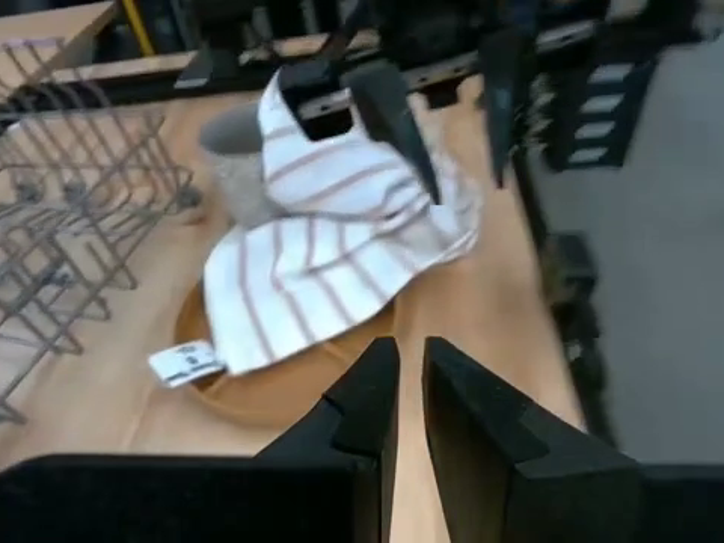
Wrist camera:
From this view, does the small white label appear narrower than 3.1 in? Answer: yes
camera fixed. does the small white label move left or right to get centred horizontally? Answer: right
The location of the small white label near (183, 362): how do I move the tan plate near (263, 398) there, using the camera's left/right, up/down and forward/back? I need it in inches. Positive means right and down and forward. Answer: -2.4, -1.0, 0.3
